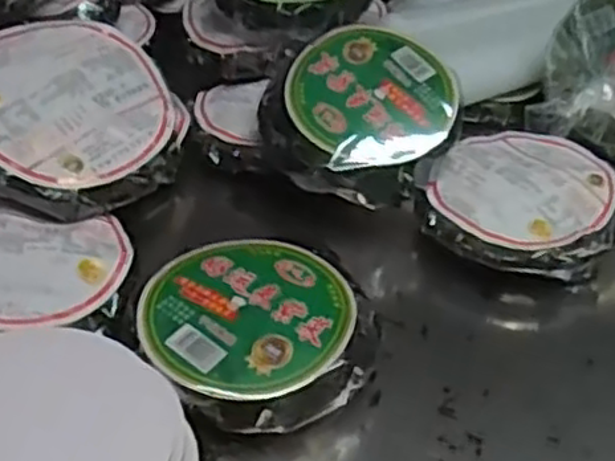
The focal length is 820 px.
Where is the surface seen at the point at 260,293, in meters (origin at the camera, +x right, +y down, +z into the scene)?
(-0.031, 0.041, 0.543)

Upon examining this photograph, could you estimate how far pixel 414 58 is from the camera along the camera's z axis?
679mm

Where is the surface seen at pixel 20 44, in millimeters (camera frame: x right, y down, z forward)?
(-210, -136, 612)

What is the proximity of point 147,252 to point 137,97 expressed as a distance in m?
0.15

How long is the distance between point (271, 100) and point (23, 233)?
226 millimetres

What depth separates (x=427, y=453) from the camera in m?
0.52

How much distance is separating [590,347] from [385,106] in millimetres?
242

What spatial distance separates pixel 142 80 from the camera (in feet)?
2.06

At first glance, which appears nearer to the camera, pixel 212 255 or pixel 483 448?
pixel 483 448

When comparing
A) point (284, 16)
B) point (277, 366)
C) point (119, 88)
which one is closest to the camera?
point (277, 366)

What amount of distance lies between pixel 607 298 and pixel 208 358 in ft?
1.54

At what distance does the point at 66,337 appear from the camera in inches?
18.30

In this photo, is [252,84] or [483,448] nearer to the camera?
[483,448]

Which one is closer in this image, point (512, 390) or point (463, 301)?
point (512, 390)

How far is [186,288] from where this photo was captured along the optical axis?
1.783ft

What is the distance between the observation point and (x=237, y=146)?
707 mm

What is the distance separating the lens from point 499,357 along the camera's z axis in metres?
0.58

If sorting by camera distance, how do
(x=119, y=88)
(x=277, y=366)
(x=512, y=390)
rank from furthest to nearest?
(x=119, y=88) → (x=512, y=390) → (x=277, y=366)

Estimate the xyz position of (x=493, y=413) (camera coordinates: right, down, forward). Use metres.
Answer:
(0.124, 0.122, 0.541)

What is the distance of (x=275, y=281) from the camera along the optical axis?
55.5 cm

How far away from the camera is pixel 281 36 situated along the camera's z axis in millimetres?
725

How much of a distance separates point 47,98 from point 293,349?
255mm

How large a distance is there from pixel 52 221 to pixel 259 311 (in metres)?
0.17
